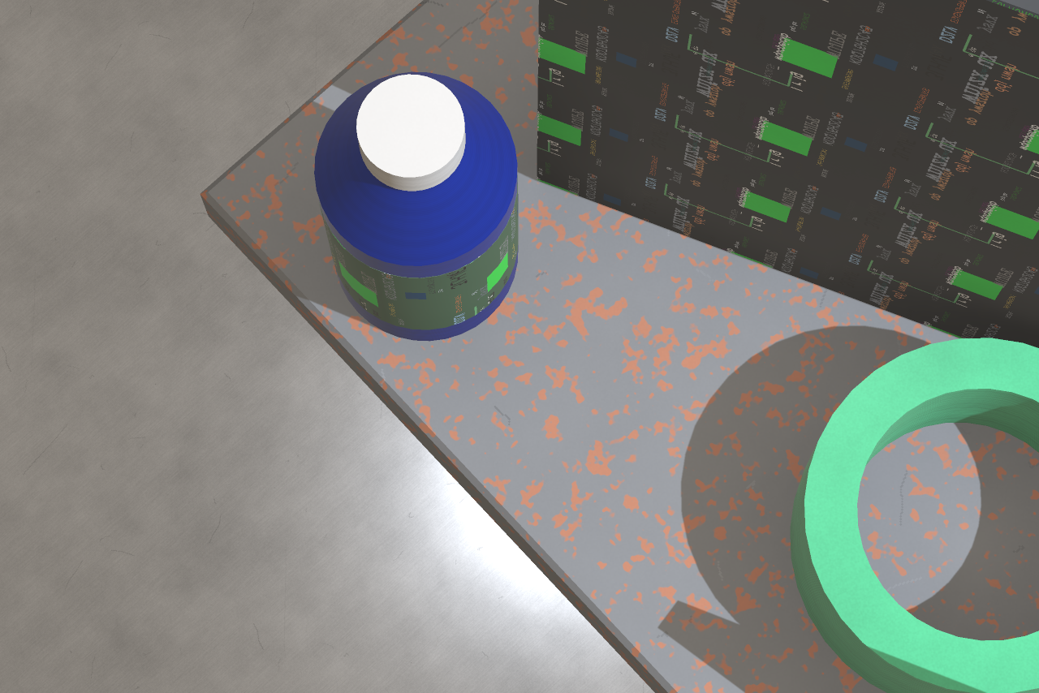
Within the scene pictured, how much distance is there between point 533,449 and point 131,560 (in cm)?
69.8

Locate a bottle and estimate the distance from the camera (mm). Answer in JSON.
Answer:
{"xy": [420, 204], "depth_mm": 814}

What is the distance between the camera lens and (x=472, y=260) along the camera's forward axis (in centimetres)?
84.3

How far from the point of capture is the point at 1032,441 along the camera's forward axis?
904 mm

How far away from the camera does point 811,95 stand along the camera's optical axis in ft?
2.493

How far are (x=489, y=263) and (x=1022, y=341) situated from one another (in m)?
0.170

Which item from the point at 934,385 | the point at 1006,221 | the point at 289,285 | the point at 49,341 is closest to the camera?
the point at 1006,221

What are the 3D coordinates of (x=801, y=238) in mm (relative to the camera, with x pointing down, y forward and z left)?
(-33, 881, -86)

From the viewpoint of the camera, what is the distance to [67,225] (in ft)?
5.292

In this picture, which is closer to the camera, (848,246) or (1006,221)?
(1006,221)

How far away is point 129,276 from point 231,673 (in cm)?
23.0

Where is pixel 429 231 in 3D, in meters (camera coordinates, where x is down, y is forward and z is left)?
(-0.033, 0.822, 0.026)

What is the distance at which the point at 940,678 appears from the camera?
2.768 ft

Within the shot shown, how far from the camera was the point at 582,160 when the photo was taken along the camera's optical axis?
89.0 centimetres

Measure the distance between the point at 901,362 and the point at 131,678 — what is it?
2.554ft

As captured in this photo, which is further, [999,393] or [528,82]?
[528,82]

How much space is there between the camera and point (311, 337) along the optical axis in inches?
62.88

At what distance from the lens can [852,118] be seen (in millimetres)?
765
